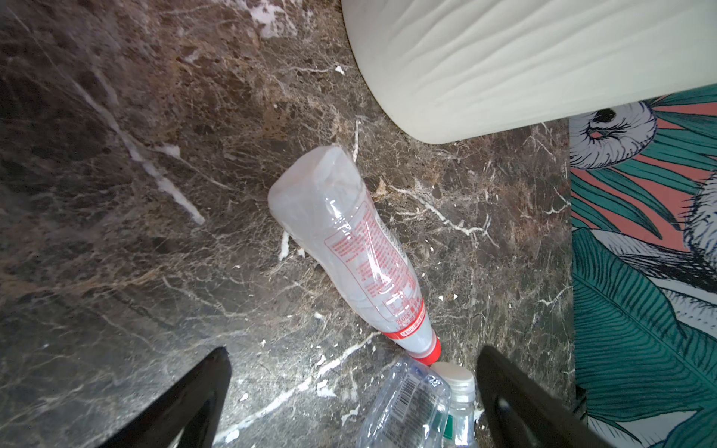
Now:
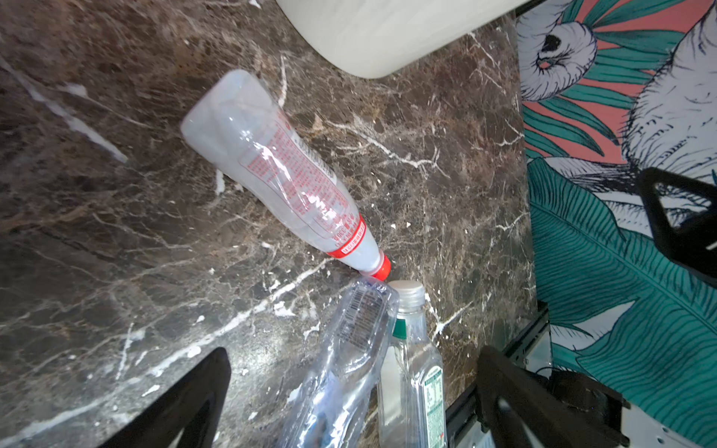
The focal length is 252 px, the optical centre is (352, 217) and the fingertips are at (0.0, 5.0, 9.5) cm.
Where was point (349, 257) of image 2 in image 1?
[405, 339]
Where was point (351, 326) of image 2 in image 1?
[401, 425]
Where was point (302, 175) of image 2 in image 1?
[381, 256]
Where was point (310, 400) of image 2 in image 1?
out of view
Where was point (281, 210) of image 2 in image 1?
[350, 288]
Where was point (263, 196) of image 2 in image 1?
[335, 274]
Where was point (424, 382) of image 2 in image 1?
out of view
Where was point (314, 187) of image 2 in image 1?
[390, 269]
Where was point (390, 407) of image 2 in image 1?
out of view
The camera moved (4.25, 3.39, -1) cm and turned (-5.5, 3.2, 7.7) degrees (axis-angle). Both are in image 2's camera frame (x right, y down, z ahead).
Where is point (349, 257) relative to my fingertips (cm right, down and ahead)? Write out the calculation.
Same point in image 1: (405, 339)
Lens distortion: small
With the camera's turn undone = (405, 339) rotated by (5.5, -3.2, -7.7) degrees = (402, 303)
Shift in x = 402 - 349 = 53 px
Pixels from centre = 402 - 352 = 50 px
Depth = (focal length * move right - pixels from centre * move ahead) / shift = (252 * 4.25 - 50 * (-1)) / 53 = (1071 - (-50)) / 53 = 1121 / 53 = 21.2 cm
Right of the camera ~ -0.2 cm
Down from the camera ~ 3.1 cm
Offset = (right, down, depth) - fingertips = (-0.2, 3.1, 21.2) - (0.0, 5.0, 9.5) = (-0.2, -1.9, 11.7) cm
Between the fingers? no
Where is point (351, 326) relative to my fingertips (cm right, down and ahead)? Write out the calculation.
Same point in image 1: (401, 425)
Lens distortion: small
With the camera's turn undone = (401, 425) rotated by (5.5, -3.2, -7.7) degrees = (407, 379)
Shift in x = 407 - 351 = 56 px
Pixels from centre = 407 - 352 = 55 px
Depth = (focal length * move right - pixels from centre * move ahead) / shift = (252 * 4.25 - 55 * (-1)) / 56 = (1071 - (-55)) / 56 = 1126 / 56 = 20.1 cm
Right of the camera ~ 0.0 cm
Down from the camera ~ 8.1 cm
Offset = (right, down, depth) - fingertips = (0.0, 8.1, 20.1) - (0.0, 5.0, 9.5) = (0.0, 3.1, 10.6) cm
Between the fingers? no
